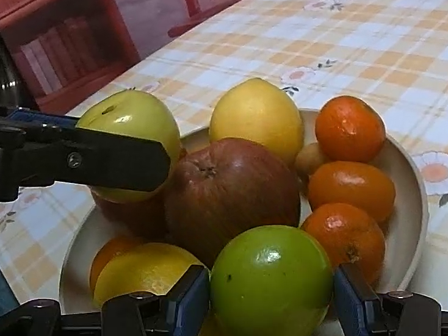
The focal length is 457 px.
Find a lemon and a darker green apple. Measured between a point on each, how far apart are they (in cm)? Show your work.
Lemon: pixel (256, 117), depth ≈ 24.8 cm
Darker green apple: pixel (271, 290), depth ≈ 12.9 cm
Difference in the image plane ≈ 6.4 cm
Depth difference = 24.8 − 12.9 = 11.9 cm
Total distance = √(difference in the image plane² + depth difference²) = √(6.4² + 11.9²) = 13.5 cm
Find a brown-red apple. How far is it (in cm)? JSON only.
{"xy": [232, 208], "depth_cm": 19.6}
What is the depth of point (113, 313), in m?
0.086
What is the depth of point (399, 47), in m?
0.383
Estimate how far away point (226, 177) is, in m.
0.200
